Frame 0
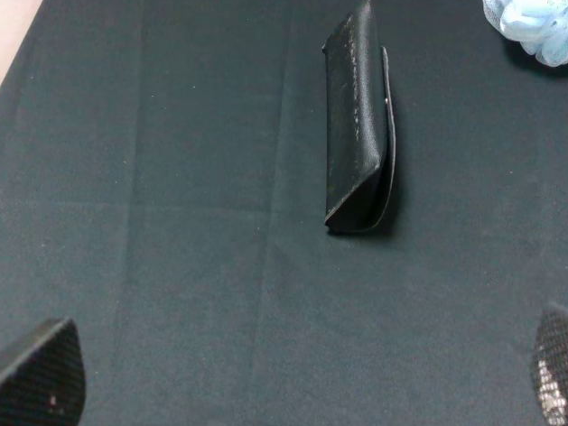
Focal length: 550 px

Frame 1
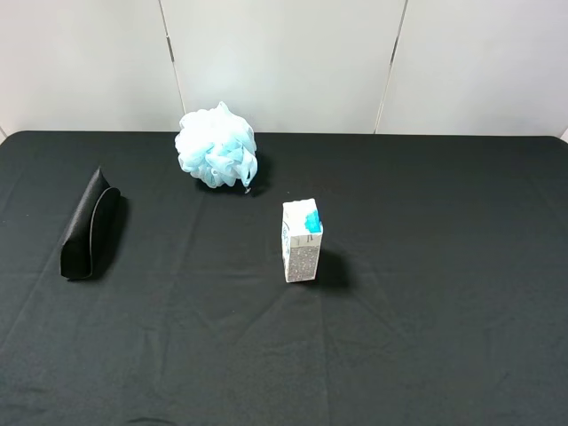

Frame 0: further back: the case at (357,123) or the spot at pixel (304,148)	the spot at pixel (304,148)
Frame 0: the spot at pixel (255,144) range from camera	42.9 centimeters
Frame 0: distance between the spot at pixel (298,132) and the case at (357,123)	7.5 centimeters
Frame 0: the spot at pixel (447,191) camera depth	41.6 centimeters
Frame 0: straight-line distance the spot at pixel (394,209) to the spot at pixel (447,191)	4.5 centimeters
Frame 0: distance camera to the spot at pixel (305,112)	44.8 centimeters
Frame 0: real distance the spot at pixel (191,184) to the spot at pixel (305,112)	11.3 centimeters
